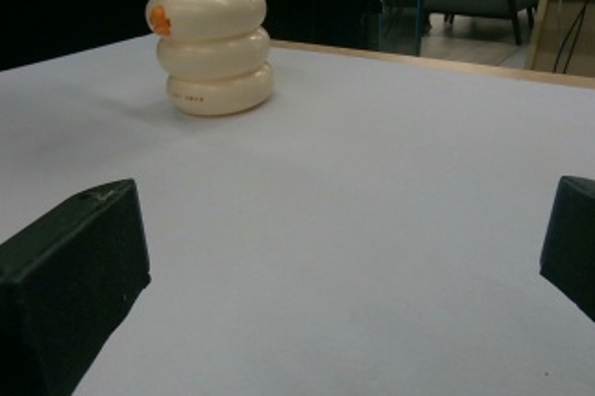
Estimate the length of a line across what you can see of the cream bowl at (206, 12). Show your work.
Actual size ≈ 9.6 cm
Opposite edges: (146, 12), (265, 12)
Apparent size = 265 - 146 = 119 px
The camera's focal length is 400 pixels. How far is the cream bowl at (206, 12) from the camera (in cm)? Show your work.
Distance = focal length × actual size / apparent size = 400 × 9.6 / 119 = 32.3 cm
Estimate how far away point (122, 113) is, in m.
0.399
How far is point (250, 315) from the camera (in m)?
0.177
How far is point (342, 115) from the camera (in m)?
0.355
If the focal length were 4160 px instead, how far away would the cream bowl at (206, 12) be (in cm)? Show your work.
Distance = focal length × actual size / apparent size = 4160 × 9.6 / 119 = 335.6 cm
